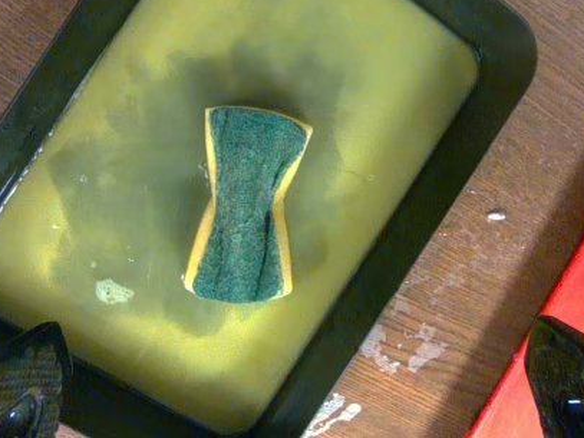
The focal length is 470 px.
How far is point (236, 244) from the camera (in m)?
0.216
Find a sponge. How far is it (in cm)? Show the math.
Pixel: (237, 273)
Edges: (235, 301), (260, 109)
Span in the image = √((260 − 235)² + (301 − 109)²) = 194 px
True span ≈ 9.0 cm
Depth = focal length × true span / span in the image = 470 × 9.0 / 194 = 21.8 cm
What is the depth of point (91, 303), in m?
0.236
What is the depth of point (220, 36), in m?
0.237
